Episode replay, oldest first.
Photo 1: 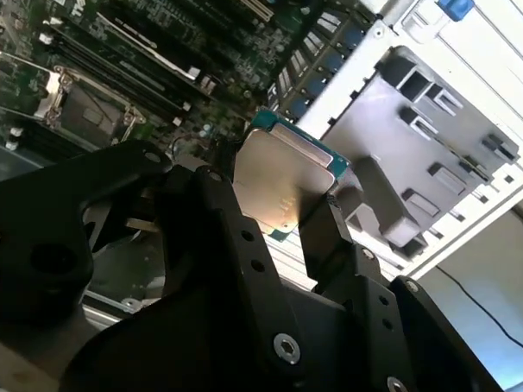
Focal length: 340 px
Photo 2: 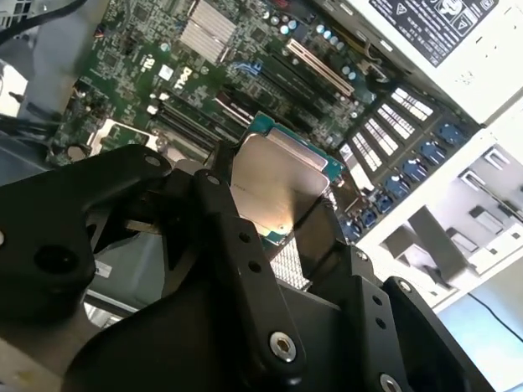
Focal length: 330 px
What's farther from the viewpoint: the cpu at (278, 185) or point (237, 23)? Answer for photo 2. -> point (237, 23)
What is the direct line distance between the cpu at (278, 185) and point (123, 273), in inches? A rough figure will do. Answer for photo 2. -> 11
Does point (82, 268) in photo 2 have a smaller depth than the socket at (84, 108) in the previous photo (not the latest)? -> yep
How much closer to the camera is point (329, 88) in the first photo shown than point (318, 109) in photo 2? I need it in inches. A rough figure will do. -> 6
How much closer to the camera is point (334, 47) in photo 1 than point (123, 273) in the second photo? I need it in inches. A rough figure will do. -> 5
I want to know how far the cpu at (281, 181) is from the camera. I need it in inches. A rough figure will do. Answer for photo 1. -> 6
